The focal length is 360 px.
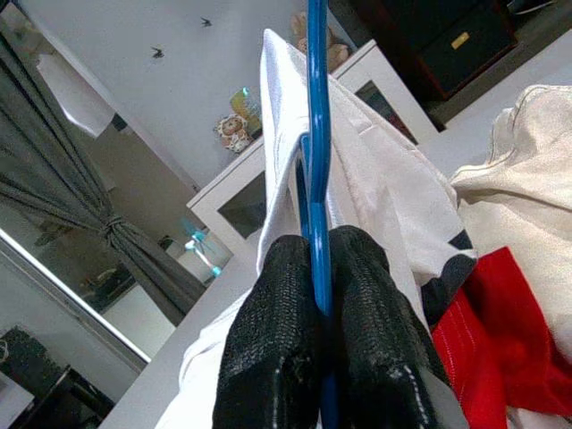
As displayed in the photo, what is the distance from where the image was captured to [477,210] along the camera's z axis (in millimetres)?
288

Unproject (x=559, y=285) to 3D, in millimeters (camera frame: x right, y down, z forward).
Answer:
(148, 40, 191)

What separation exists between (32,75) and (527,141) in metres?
1.544

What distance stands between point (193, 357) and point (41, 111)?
4.348ft

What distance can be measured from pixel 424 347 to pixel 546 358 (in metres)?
0.143

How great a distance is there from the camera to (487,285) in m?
0.211

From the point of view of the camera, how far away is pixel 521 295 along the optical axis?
19.1cm

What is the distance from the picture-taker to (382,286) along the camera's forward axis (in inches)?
2.72

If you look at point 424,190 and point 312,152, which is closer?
point 312,152

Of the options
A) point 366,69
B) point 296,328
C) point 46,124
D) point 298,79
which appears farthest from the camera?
point 46,124

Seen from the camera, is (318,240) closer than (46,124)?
Yes

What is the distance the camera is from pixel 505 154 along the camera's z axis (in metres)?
0.291

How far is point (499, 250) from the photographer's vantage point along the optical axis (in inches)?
8.76

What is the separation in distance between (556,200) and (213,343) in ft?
1.041

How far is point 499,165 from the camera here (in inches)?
11.50

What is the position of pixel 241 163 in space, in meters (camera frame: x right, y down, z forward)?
(-0.128, -0.143, 1.079)

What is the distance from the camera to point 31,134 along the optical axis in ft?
4.358

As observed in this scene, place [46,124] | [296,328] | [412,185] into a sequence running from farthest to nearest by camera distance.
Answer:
[46,124]
[412,185]
[296,328]

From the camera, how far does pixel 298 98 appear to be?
0.419 feet

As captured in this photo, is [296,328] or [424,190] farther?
[424,190]

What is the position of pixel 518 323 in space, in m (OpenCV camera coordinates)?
(0.119, 0.057, 0.181)

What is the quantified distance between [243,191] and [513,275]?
958 mm

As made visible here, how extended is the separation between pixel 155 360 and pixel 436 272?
0.717 meters
